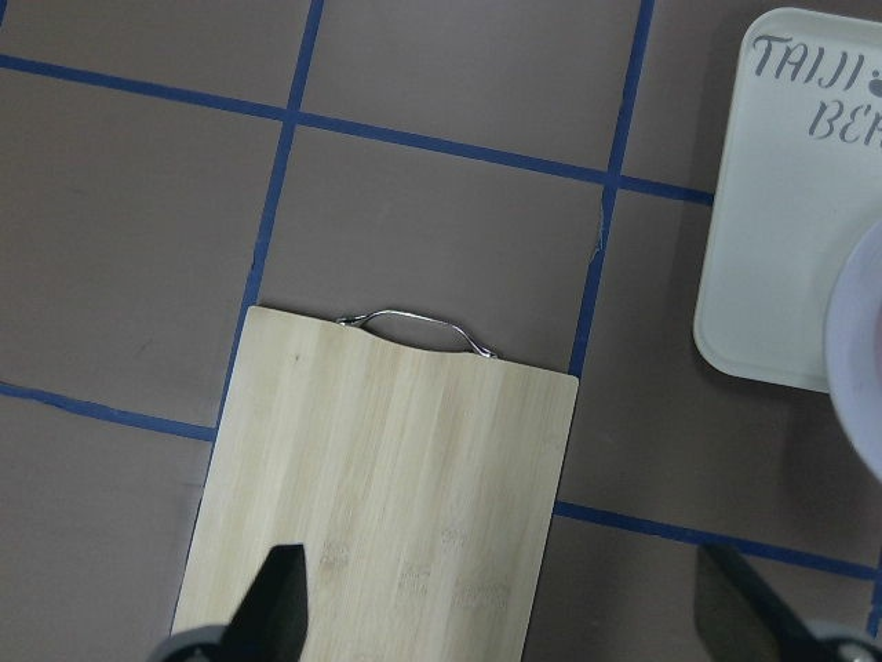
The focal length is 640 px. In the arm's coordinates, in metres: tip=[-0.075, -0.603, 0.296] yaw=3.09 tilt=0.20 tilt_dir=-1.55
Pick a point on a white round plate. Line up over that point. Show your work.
White round plate: at (852, 331)
Going straight down, the gripper lands at: (473, 449)
Gap right in the image ≈ 0.239 m
Gap up in the image ≈ 0.073 m
Image right, in the arm's axes = (cos(yaw), sin(yaw)) = (cos(3.09), sin(3.09)) = (-0.999, 0.052)
Image up, in the arm's axes = (-sin(yaw), cos(yaw)) = (-0.052, -0.999)
Move = gap right × image right + gap up × image up = 0.239 × (-0.999, 0.052) + 0.073 × (-0.052, -0.999) = (-0.243, -0.060) m
New position = tip + move = (-0.075, -0.603) + (-0.243, -0.060) = (-0.318, -0.663) m
Distance to move = √((-0.243)² + (-0.060)²) = 0.250 m
Lined up to begin with (within 0.02 m)? 0.250 ≥ 0.02, so no
